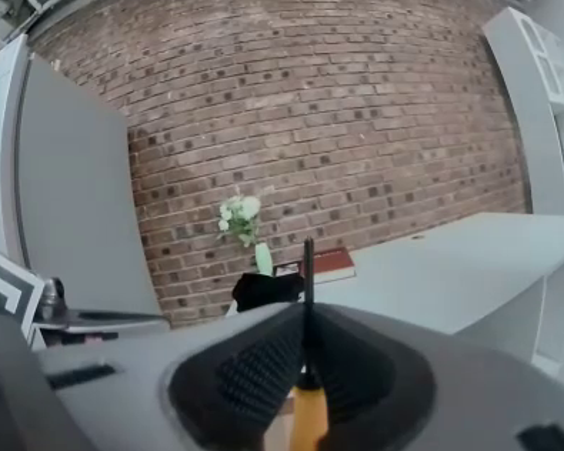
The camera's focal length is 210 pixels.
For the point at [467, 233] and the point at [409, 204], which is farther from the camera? The point at [409, 204]
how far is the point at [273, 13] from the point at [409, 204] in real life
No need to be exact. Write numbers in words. One thousand one hundred thirty-three millimetres
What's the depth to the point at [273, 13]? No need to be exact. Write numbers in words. Seven hundred sixty-five millimetres
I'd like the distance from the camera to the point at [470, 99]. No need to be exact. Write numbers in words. Eight hundred three millimetres
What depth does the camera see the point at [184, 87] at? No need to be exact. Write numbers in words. Eight hundred eight millimetres
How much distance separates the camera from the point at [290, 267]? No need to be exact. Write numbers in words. Eight hundred forty-six millimetres
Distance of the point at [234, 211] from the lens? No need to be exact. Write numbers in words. Seven hundred sixty-one millimetres
